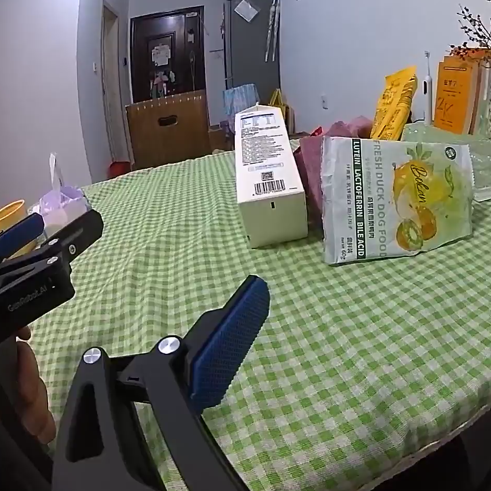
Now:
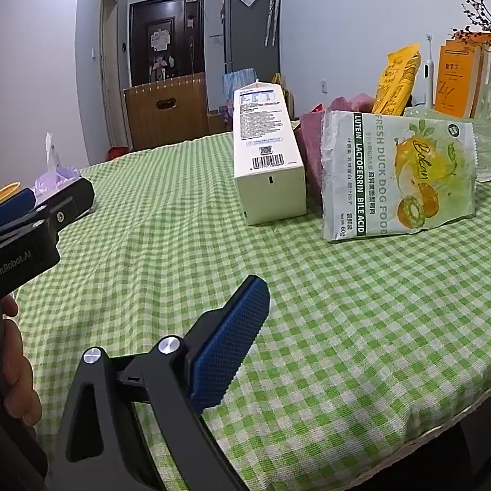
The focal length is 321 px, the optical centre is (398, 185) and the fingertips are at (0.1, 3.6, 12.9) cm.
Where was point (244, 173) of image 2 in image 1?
[246, 199]
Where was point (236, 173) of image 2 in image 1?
[239, 198]
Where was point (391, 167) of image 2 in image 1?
[389, 191]
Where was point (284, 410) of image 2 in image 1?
[289, 427]
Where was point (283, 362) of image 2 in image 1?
[288, 382]
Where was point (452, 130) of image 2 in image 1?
[449, 152]
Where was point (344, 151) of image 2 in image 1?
[343, 177]
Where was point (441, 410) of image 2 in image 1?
[438, 427]
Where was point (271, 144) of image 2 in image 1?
[272, 170]
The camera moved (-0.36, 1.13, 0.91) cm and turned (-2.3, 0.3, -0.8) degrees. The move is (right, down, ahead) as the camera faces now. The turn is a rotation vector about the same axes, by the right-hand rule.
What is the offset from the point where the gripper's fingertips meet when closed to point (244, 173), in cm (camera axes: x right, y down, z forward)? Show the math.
Same point in image 1: (246, 199)
Lens distortion: too large to triangulate
Estimated depth ≈ 28.6 cm
Right of the camera ≈ -15.0 cm
Down from the camera ≈ -1.1 cm
Offset = (right, down, depth) − fingertips = (-15.0, -1.1, 28.6) − (0.1, 3.6, 12.9) = (-15.1, -4.7, 15.7) cm
Would closing now pinch that exact spot? no
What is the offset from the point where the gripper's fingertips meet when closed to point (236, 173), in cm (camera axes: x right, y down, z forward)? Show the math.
Same point in image 1: (239, 198)
Lens distortion: too large to triangulate
Estimated depth ≈ 28.4 cm
Right of the camera ≈ -15.8 cm
Down from the camera ≈ -1.1 cm
Offset = (right, down, depth) − fingertips = (-15.8, -1.1, 28.4) − (0.1, 3.6, 12.9) = (-15.9, -4.7, 15.5) cm
Would closing now pinch that exact spot? no
